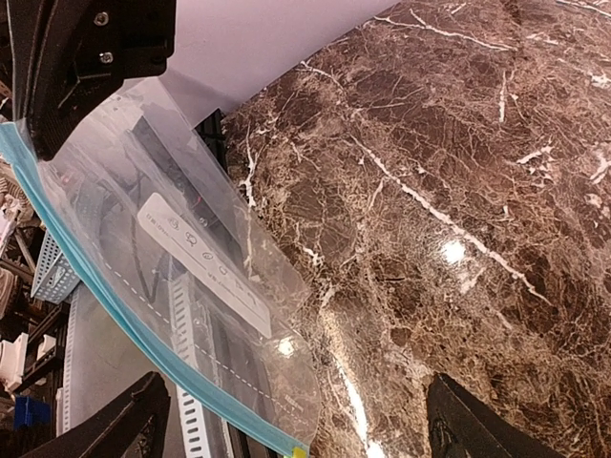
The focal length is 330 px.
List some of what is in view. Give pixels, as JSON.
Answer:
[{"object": "bag", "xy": [191, 277]}]

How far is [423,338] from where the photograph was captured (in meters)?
0.229

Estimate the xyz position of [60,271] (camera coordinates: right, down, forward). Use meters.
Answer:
(-0.507, 0.090, 0.573)

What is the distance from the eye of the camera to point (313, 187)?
1.210 feet

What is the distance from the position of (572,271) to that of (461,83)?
24.5 centimetres

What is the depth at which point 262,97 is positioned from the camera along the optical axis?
54.9 centimetres

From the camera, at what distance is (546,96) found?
251 mm

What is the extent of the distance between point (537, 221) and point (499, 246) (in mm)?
40

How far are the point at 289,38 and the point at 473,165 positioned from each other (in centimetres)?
43.1

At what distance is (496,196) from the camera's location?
245 mm

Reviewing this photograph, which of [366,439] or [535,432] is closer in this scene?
[535,432]

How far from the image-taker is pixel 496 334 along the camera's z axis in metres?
0.199

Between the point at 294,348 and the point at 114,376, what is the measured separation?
321mm

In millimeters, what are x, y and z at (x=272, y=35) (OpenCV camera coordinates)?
(-44, -354, 526)

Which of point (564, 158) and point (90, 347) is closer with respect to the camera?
point (564, 158)

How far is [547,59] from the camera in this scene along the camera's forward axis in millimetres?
266

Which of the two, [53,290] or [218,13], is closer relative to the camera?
[218,13]

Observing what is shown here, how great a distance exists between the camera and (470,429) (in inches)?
2.52
